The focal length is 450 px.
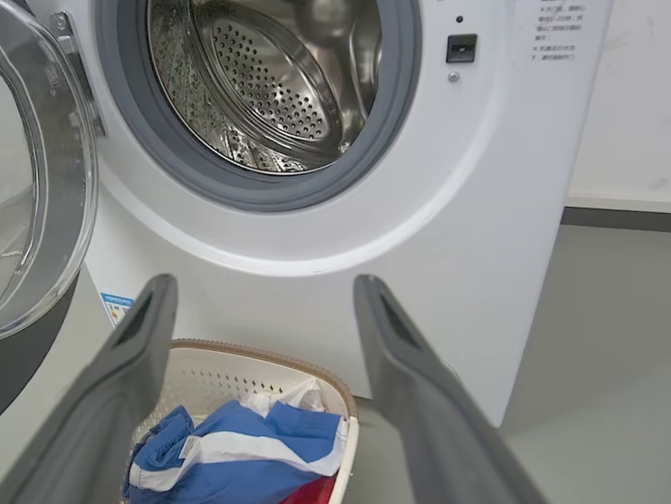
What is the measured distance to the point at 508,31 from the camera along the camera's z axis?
372 mm

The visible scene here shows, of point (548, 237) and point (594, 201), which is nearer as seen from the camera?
point (548, 237)

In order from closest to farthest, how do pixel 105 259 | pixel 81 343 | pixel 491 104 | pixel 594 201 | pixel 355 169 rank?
pixel 491 104
pixel 355 169
pixel 105 259
pixel 81 343
pixel 594 201

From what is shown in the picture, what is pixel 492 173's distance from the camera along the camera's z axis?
1.395 ft

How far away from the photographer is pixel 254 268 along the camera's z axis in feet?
1.849

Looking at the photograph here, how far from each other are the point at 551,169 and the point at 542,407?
404mm

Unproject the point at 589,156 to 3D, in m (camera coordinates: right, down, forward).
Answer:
(0.501, -0.191, 0.989)

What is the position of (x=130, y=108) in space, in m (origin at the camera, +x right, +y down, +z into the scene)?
(-0.240, -0.170, 0.497)

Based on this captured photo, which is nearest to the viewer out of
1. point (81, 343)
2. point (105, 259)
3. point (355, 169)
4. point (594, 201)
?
point (355, 169)

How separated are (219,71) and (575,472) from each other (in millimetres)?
843

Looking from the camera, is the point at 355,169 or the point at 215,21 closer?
the point at 355,169

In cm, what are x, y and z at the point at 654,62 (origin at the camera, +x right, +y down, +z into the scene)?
(55.7, -33.5, 88.1)

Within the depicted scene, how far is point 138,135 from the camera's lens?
1.692 ft

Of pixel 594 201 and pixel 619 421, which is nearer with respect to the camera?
pixel 619 421

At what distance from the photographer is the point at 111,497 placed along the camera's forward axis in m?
0.067

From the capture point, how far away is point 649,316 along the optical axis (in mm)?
822

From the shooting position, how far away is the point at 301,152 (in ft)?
2.792

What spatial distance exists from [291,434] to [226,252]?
0.238m

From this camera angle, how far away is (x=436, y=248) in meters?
0.482

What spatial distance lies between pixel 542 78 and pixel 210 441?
0.468 m

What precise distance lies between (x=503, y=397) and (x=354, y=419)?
0.692 ft

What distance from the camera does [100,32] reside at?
17.93 inches

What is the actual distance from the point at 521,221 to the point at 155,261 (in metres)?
0.448
